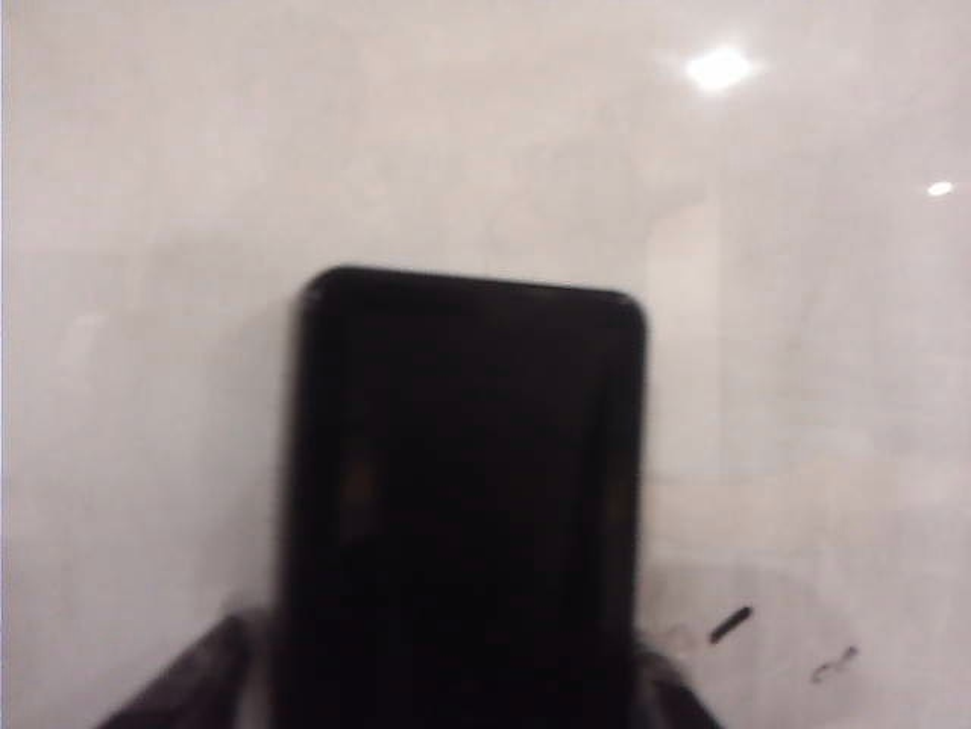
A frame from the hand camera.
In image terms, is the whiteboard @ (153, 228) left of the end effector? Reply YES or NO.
YES
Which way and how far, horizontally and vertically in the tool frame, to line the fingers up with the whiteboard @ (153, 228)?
3.9 centimeters to the left, then 4.9 centimeters up
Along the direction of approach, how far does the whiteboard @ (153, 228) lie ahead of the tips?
~2.9 centimeters
